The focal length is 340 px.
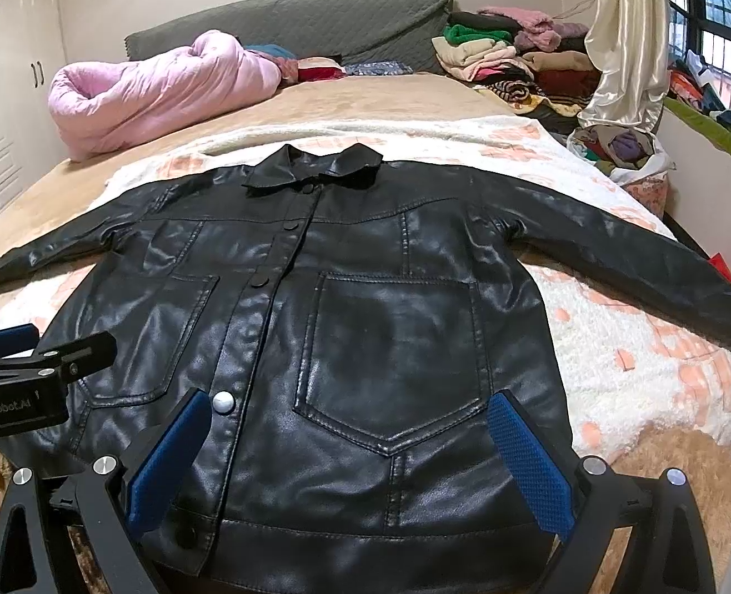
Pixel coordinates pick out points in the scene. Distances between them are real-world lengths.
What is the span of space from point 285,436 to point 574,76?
2019mm

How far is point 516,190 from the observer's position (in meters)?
0.378

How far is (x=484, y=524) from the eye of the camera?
146 millimetres

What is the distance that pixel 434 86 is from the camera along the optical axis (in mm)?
1240

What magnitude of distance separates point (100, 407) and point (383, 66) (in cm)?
204.2

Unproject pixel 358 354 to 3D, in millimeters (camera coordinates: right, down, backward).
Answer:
(-5, 40, -234)

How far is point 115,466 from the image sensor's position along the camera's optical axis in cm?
6.0

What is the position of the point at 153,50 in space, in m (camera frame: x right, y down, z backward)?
(-1.370, -1.636, -1.460)

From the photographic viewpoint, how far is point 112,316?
0.838 feet

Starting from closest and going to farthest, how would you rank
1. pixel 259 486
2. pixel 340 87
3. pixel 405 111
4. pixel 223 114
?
1. pixel 259 486
2. pixel 405 111
3. pixel 223 114
4. pixel 340 87

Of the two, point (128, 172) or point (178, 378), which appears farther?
point (128, 172)

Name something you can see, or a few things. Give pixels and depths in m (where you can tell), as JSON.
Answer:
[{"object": "grey quilted headboard", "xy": [295, 24], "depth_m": 1.525}, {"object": "fluffy cream blanket", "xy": [631, 333], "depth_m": 0.241}, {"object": "satin curtain", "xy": [626, 29]}]

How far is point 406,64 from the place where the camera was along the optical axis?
66.84 inches

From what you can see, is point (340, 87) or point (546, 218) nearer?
point (546, 218)

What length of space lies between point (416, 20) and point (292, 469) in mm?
2234

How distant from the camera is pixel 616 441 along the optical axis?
17.2 cm

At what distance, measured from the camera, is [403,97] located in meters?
1.016

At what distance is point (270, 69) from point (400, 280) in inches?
54.06
